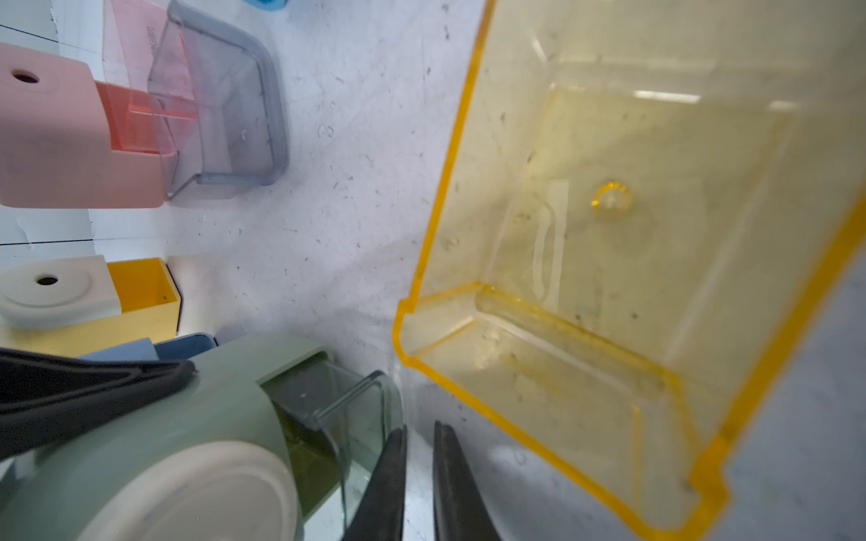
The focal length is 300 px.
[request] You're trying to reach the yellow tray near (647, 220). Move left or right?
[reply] right
